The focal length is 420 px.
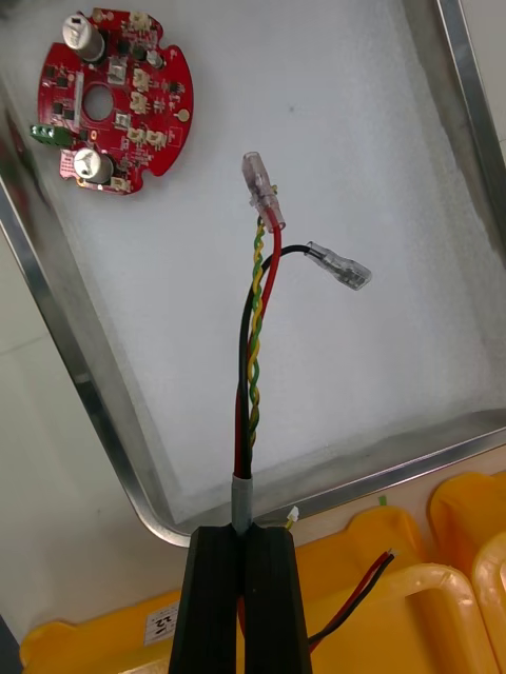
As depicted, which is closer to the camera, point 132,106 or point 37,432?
point 132,106

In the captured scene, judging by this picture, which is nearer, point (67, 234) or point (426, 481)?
point (67, 234)

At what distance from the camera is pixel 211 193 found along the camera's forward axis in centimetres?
24.2

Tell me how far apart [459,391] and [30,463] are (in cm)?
28.5

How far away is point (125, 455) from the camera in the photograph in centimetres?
24.1

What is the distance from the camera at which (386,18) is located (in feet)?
0.744

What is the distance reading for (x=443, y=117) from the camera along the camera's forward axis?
9.02 inches

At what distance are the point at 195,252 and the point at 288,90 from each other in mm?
105

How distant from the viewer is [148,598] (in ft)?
0.971

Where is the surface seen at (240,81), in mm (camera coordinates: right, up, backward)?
(-2, 143, -231)

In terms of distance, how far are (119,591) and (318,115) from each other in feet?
1.118

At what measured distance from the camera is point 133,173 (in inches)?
9.02

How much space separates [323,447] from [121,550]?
0.159 meters

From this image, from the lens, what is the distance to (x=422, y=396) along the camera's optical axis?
0.263 metres

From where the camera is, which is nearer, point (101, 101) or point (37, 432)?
point (101, 101)

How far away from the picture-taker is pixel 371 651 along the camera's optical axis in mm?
300

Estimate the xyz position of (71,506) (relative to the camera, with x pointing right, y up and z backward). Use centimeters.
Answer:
(-11.8, -11.6, -28.3)
